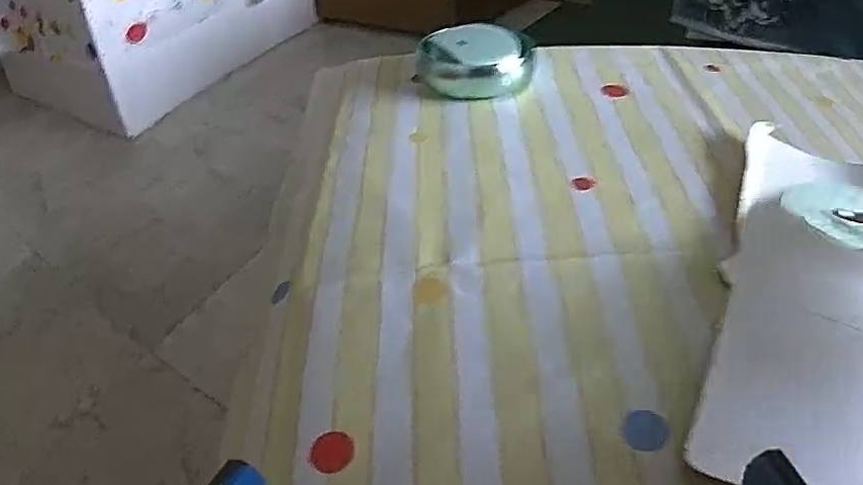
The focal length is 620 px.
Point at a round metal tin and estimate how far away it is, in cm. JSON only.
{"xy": [475, 64], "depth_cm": 32.0}
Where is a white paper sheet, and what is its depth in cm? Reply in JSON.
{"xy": [808, 367], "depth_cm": 20.2}
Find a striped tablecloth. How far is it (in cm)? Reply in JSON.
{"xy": [485, 246], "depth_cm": 24.9}
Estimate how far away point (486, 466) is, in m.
0.182
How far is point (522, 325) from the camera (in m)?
0.220
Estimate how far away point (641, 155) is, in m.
0.293
